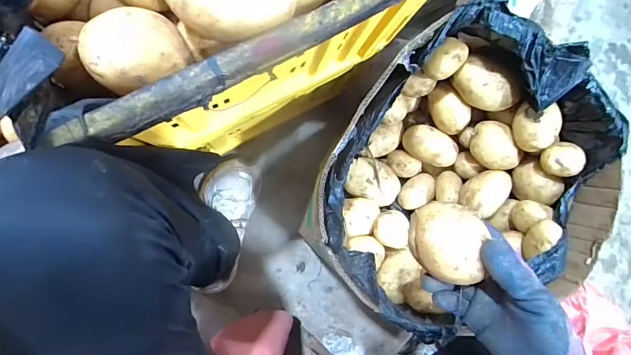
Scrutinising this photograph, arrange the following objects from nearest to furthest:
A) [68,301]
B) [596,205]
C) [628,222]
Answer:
[68,301] < [596,205] < [628,222]

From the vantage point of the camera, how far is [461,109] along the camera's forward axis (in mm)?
656

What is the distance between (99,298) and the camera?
0.717ft

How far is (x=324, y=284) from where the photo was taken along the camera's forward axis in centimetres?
75.7

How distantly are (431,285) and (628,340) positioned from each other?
74.6cm

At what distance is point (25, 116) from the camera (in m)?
0.27

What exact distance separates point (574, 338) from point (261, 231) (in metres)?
0.55

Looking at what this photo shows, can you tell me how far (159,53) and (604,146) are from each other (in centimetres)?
65.3

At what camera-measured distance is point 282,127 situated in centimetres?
75.4

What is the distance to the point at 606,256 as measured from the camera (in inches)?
35.41

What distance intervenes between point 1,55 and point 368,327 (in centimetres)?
73.8

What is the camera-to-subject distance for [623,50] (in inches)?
36.70

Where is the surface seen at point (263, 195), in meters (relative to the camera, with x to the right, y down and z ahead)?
(-0.106, 0.038, 0.732)

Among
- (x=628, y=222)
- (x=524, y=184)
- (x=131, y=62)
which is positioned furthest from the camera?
(x=628, y=222)

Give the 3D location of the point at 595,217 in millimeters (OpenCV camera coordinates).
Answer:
(454, 65, 579)

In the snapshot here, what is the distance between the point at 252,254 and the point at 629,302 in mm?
964

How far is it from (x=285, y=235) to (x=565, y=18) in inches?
34.32

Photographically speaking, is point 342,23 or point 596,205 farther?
point 596,205

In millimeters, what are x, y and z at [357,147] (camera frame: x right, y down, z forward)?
(64, -45, 539)

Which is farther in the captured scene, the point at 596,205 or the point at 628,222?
the point at 628,222

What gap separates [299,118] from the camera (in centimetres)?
76.3

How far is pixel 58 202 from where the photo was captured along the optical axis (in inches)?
8.38
